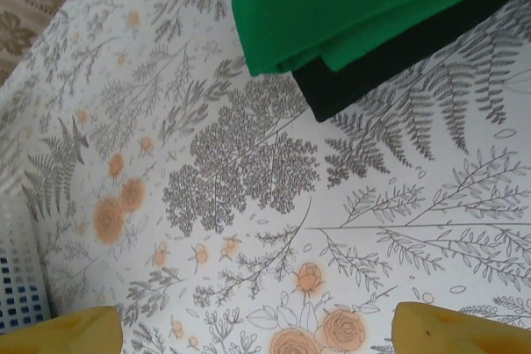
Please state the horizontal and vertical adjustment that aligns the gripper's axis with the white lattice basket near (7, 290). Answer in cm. 25.3cm left, 17.0cm down
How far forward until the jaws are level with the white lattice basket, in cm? 20.5cm
